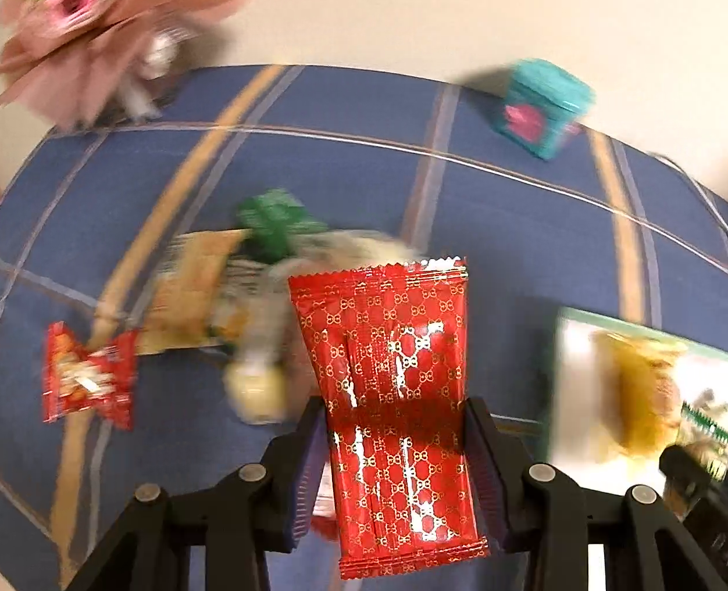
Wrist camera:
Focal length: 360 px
Report the depth value at the spot at (453, 165).
A) 144 mm B) 315 mm
-> B
Report the depth value at the spot at (249, 269).
A) 127 mm B) 76 mm C) 213 mm
-> C
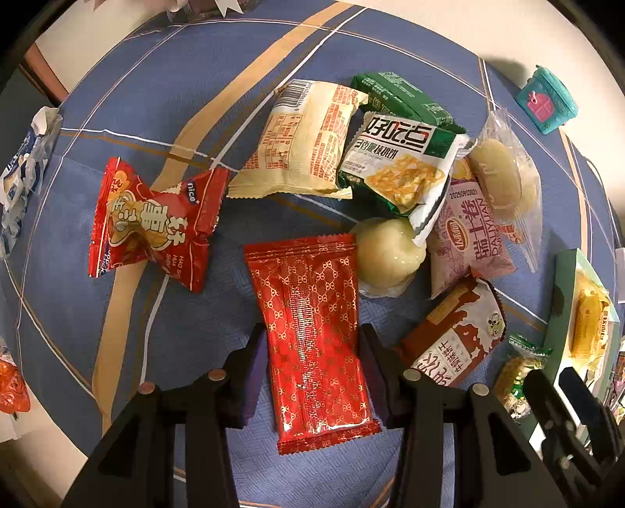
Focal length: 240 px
Report the depth value at the spot at (427, 169).
A) 92 mm B) 146 mm
-> A
Report the depth value at the spot at (176, 161).
A) 82 mm B) 236 mm C) 49 mm D) 139 mm
-> D
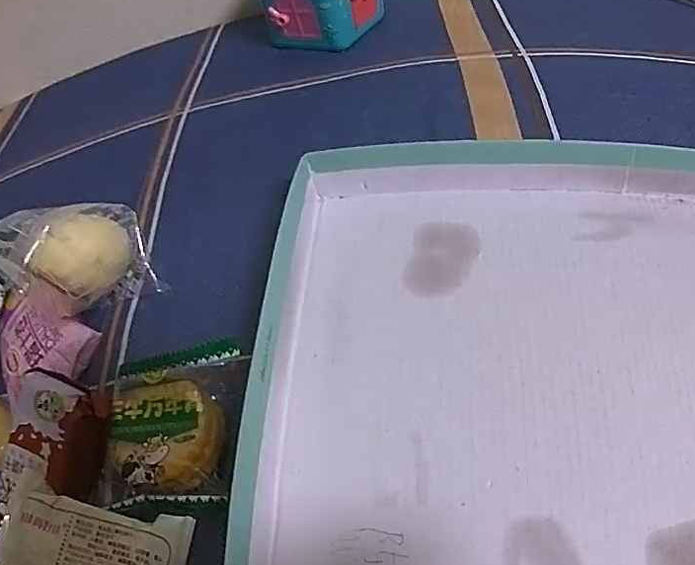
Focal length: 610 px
Report the depth value at the spot at (383, 107).
A) 567 mm B) 381 mm
-> B
Report the depth value at the spot at (205, 469).
A) 369 mm B) 228 mm
-> B
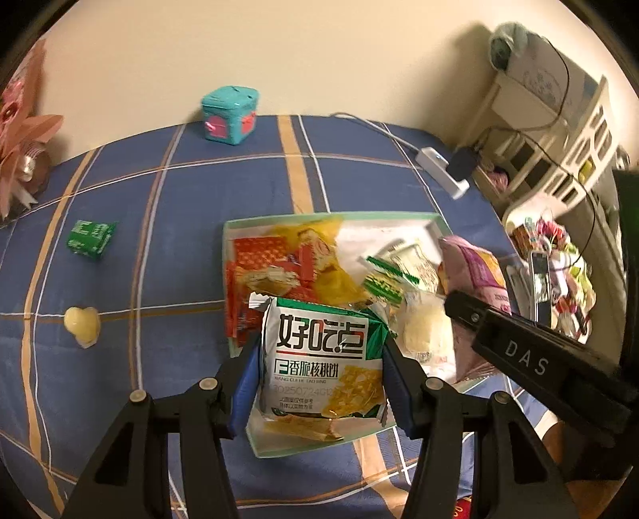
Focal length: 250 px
Report the depth value at the spot at (482, 338).
A) 155 mm B) 80 mm C) 302 mm
-> B
Report the depth value at the spot at (324, 252).
A) 104 mm B) 48 mm C) 22 mm D) 224 mm
-> D
